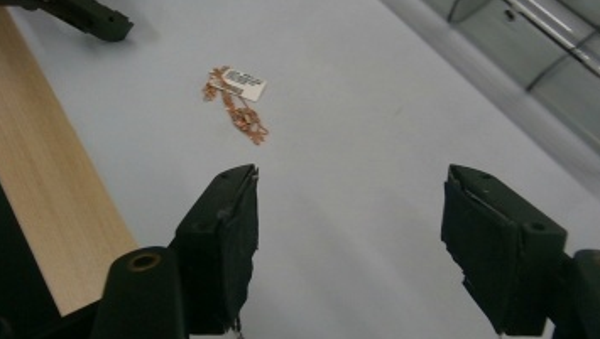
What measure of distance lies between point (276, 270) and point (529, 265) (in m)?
0.130

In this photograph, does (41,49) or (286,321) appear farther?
(41,49)

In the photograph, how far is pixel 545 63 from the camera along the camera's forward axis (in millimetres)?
204

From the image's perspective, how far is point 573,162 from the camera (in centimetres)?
18.3

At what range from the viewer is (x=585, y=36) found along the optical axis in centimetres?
20.5

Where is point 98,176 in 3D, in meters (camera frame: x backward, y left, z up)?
(-0.203, 0.108, -0.004)

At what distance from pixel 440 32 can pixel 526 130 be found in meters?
0.077

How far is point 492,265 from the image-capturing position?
7.4cm

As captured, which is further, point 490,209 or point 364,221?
point 364,221

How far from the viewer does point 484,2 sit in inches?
8.70

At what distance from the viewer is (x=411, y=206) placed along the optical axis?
18.4 centimetres

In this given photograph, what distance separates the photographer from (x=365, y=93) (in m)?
0.207

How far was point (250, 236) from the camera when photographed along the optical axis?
8.8 centimetres

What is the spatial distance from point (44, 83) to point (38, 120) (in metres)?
0.027

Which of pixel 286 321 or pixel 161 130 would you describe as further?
pixel 161 130

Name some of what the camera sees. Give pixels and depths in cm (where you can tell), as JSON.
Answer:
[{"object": "chain", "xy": [244, 117]}, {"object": "box", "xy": [572, 53], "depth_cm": 20.2}]

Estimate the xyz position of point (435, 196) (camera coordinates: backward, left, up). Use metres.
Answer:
(-0.185, -0.069, -0.014)

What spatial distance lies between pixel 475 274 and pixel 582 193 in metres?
0.143
